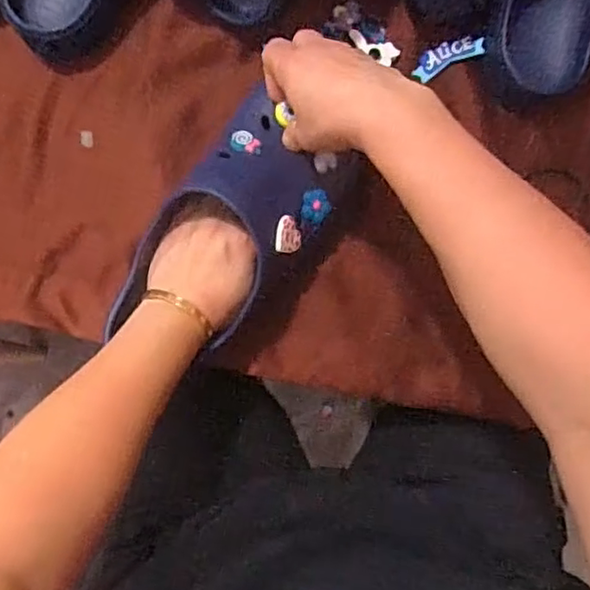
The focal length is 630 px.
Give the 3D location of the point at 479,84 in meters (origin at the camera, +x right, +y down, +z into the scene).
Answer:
(0.161, -0.184, 0.550)

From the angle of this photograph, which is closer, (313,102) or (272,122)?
(313,102)

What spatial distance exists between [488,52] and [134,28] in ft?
0.991

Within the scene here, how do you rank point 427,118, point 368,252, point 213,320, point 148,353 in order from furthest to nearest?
1. point 368,252
2. point 213,320
3. point 148,353
4. point 427,118

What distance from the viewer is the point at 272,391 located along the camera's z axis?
0.530 metres

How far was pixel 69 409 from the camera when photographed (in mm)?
355

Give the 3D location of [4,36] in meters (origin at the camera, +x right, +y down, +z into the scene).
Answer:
(-0.235, -0.209, 0.512)

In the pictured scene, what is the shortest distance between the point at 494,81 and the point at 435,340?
23.3cm

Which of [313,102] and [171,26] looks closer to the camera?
[313,102]

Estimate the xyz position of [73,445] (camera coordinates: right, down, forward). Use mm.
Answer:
(-118, 80, 337)

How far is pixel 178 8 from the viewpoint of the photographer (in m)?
0.531

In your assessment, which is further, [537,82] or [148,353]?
[537,82]

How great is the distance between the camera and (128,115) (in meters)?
0.533

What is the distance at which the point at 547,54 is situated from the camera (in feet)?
1.751

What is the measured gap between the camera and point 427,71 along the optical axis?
550mm

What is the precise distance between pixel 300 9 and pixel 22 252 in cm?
30.8

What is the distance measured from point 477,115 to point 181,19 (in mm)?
265

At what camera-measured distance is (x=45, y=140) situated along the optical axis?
0.523m

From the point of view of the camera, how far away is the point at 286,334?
0.526 meters

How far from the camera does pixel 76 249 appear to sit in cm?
51.1

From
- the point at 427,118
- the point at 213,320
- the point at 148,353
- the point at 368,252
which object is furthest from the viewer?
the point at 368,252

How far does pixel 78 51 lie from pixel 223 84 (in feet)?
0.402

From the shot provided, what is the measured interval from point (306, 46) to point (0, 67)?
26.5cm
